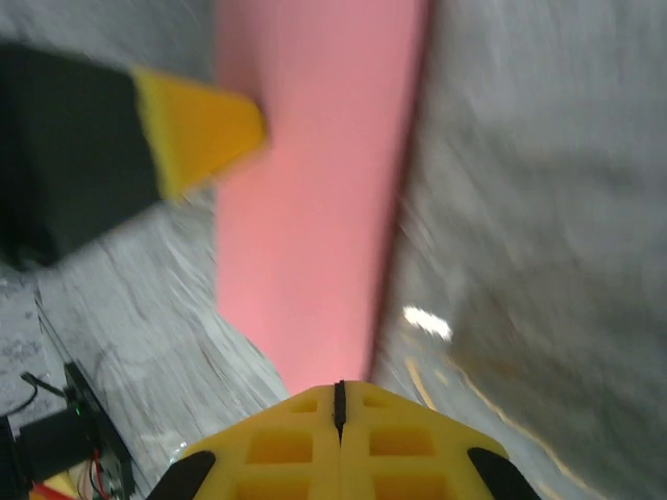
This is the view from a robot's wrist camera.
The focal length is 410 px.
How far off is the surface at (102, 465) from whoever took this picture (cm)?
about 43 centimetres
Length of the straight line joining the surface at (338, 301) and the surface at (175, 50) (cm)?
about 13 centimetres
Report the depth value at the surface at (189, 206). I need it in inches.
about 7 inches
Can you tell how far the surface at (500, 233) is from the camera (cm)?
about 8 centimetres
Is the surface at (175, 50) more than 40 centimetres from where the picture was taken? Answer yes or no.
no
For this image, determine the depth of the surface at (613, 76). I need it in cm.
about 7 centimetres
